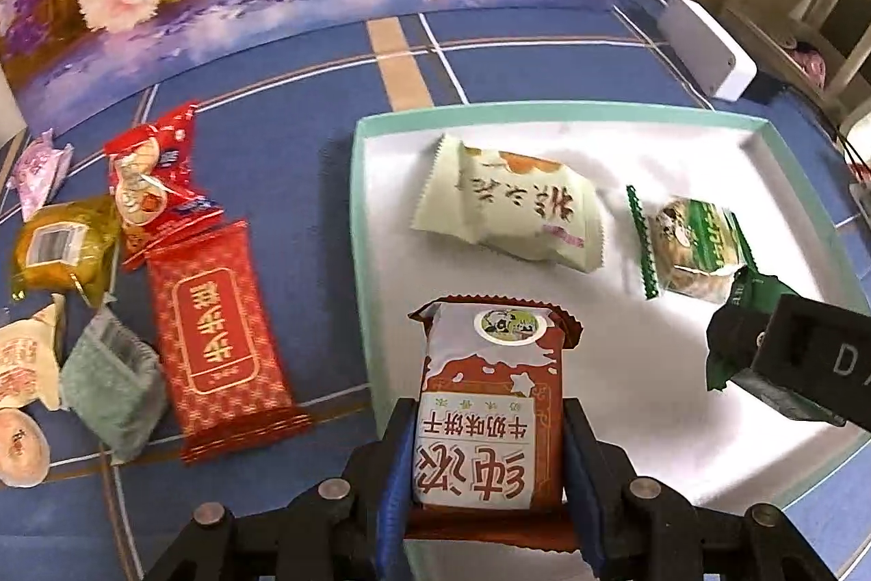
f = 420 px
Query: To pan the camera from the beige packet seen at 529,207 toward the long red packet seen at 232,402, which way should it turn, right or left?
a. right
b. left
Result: b. left
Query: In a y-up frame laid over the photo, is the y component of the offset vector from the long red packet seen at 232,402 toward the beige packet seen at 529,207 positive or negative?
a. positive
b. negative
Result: a. positive
